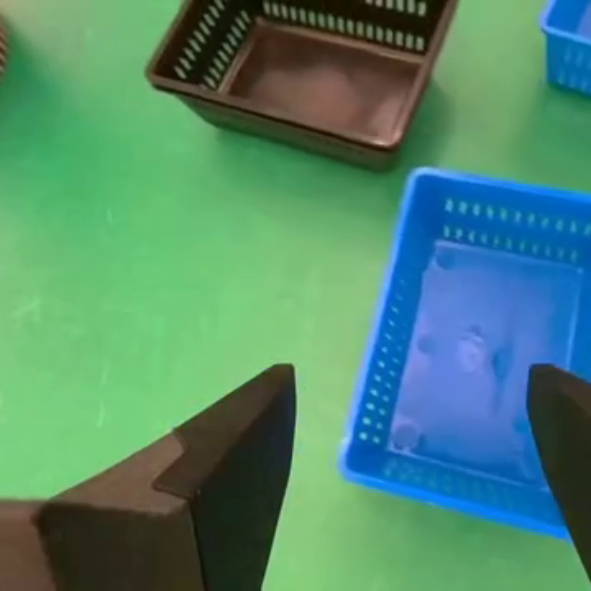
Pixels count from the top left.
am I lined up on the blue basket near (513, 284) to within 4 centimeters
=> No.
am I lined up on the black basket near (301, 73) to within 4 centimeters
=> No.
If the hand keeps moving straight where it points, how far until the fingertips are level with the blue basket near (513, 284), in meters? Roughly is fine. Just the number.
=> 0.19
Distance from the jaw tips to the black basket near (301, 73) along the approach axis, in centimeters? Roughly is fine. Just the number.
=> 29
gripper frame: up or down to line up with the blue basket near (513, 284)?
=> down
